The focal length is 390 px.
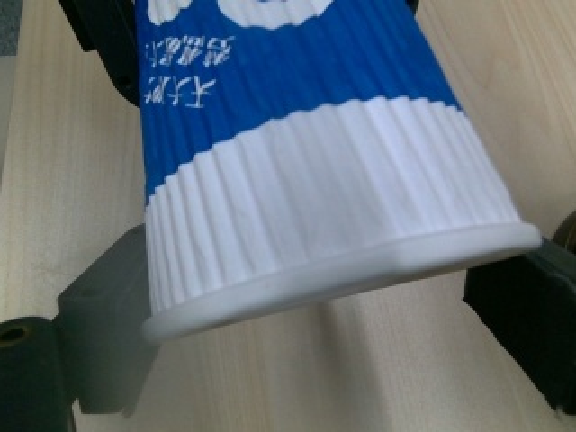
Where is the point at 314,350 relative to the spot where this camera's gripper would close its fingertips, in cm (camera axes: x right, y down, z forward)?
(0.2, 4.6, 3.9)

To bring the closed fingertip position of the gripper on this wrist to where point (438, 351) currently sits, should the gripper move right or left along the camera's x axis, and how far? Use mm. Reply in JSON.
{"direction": "right", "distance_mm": 50}

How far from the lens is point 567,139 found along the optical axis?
0.189 metres

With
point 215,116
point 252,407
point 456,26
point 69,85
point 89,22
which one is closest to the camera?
point 215,116

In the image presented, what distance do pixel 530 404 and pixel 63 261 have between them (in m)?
0.192

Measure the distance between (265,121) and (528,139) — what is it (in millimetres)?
177

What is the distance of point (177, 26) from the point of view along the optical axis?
69 mm

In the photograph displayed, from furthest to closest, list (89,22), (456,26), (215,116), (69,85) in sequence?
(456,26) > (69,85) > (89,22) > (215,116)

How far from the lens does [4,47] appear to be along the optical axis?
1024 millimetres

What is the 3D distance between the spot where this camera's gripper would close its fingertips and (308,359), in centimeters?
6.2

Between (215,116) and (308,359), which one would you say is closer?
(215,116)

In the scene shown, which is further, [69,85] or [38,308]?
[69,85]

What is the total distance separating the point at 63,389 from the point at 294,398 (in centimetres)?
10.8

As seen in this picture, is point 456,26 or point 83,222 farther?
point 456,26

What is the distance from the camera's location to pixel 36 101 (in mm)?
190

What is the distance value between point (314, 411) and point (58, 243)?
12.4 centimetres

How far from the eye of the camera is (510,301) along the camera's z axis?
7.6 cm

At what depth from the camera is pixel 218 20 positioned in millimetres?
66

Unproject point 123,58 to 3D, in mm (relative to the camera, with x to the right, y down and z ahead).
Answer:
(-38, -37, 91)

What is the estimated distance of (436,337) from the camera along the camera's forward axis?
6.09 inches

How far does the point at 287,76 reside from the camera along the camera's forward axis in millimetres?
61

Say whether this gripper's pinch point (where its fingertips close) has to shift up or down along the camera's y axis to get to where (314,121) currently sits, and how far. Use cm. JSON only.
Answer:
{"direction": "up", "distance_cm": 2.1}

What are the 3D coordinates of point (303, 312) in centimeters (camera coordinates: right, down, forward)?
(0.6, 3.9, 15.7)

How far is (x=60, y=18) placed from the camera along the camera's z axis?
0.693ft

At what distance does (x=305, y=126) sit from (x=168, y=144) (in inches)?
0.95

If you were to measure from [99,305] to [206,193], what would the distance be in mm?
26

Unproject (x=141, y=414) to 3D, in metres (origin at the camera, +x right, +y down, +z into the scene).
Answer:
(-0.054, 0.073, 0.142)
